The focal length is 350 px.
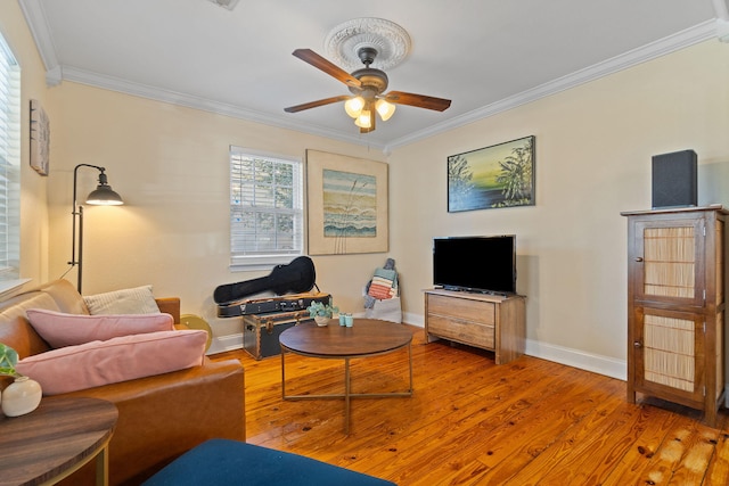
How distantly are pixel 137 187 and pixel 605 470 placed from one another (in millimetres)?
3884

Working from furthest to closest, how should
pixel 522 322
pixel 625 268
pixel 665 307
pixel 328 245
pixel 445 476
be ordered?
pixel 328 245
pixel 522 322
pixel 625 268
pixel 665 307
pixel 445 476

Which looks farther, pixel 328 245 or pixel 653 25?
pixel 328 245

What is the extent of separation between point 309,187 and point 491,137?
210cm

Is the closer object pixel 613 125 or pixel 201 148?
pixel 613 125

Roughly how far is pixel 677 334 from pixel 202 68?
3.89m

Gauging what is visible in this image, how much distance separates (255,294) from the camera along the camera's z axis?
374cm

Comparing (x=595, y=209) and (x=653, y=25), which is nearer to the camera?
(x=653, y=25)

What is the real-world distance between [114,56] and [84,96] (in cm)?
54

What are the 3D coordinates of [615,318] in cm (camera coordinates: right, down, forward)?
(203, 61, 282)

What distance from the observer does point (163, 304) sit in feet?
9.68

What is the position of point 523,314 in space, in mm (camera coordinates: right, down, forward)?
(1538, 694, 3375)

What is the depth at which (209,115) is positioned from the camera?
3.51 metres

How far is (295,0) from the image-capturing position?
2059mm

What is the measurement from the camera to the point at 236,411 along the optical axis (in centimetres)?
134

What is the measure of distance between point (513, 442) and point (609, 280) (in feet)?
5.55

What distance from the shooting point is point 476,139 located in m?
3.80

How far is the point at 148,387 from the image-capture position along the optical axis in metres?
1.19

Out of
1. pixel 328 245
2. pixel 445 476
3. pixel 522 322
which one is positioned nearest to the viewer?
pixel 445 476

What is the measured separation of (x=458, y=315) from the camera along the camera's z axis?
11.3 ft

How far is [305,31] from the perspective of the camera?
7.71 ft

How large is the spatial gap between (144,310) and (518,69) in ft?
11.7

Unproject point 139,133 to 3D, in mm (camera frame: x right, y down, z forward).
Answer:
(-2035, -989, 3154)
